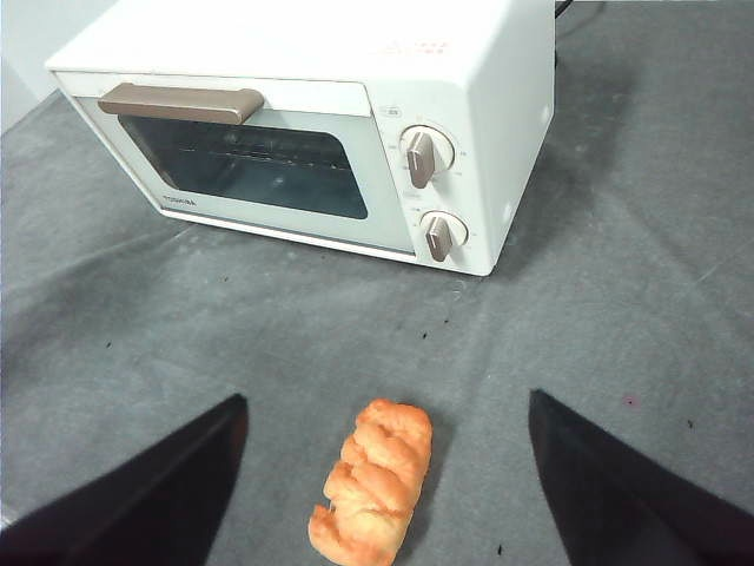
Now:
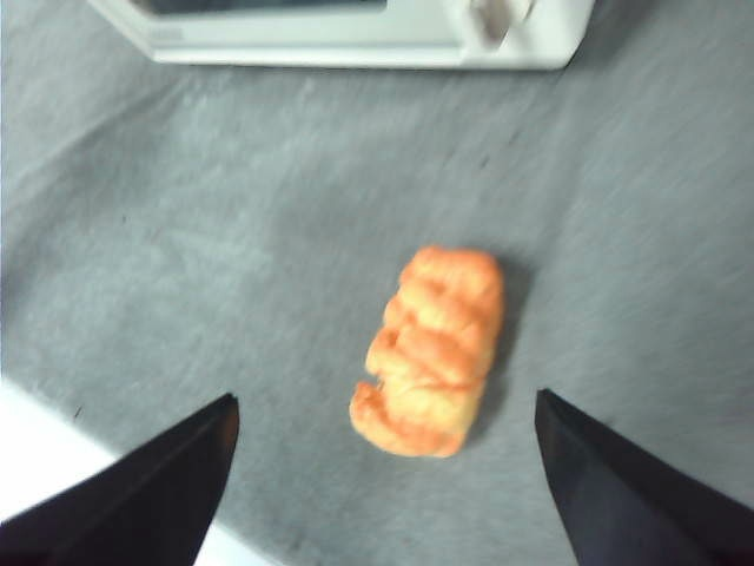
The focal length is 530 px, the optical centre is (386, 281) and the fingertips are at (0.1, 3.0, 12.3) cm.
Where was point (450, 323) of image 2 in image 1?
[393, 460]
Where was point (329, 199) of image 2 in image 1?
[299, 349]
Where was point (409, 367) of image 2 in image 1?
[359, 494]
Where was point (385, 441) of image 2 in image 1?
[336, 554]
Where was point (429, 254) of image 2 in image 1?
[381, 403]
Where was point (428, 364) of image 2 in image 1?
[374, 493]
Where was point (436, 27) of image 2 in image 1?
[399, 238]
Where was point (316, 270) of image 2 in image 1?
[282, 407]
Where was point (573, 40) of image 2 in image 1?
[492, 262]
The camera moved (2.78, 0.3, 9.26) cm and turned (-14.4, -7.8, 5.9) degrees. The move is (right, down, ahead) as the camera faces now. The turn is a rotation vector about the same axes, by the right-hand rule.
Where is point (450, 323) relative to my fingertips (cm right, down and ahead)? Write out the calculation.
In image 1: (393, 460)
Lens distortion: small
Corrected for the turn = (393, 460) rotated by (14.4, 7.8, -5.9) degrees = (475, 317)
Parallax in x = 475 - 450 = 25 px
Pixels from centre = 475 - 386 = 89 px
Depth = (focal length * move right - pixels from centre * move ahead) / parallax = (530 * 2.78 - 89 * 9.26) / 25 = (1473.4 - 824.14) / 25 = 649.26 / 25 = 26.0 cm
Right of the camera = (x - centre x) * depth / focal length = (450 - 386) * 26.0 / 530 = 3.1 cm
Down from the camera = (y - centre y) * depth / focal length = (323 - 281) * 26.0 / 530 = 2.1 cm
Offset = (right, down, depth) - fingertips = (3.1, 2.1, 26.0) - (0.1, 3.0, 12.3) = (3.0, -0.9, 13.7) cm
Between the fingers? no
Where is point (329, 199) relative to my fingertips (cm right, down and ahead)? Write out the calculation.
In image 1: (299, 349)
Lens distortion: small
Corrected for the turn = (299, 349) rotated by (14.4, 7.8, -5.9) degrees = (373, 220)
Parallax in x = 373 - 329 = 44 px
Pixels from centre = 373 - 386 = -13 px
Depth = (focal length * move right - pixels from centre * move ahead) / parallax = (530 * 2.78 - (-13) * 9.26) / 44 = (1473.4 - (-120.38)) / 44 = 1593.78 / 44 = 36.2 cm
Right of the camera = (x - centre x) * depth / focal length = (329 - 386) * 36.2 / 530 = -3.9 cm
Down from the camera = (y - centre y) * depth / focal length = (199 - 281) * 36.2 / 530 = -5.6 cm
Offset = (right, down, depth) - fingertips = (-3.9, -5.6, 36.2) - (0.1, 3.0, 12.3) = (-4.0, -8.6, 23.9) cm
Between the fingers? no
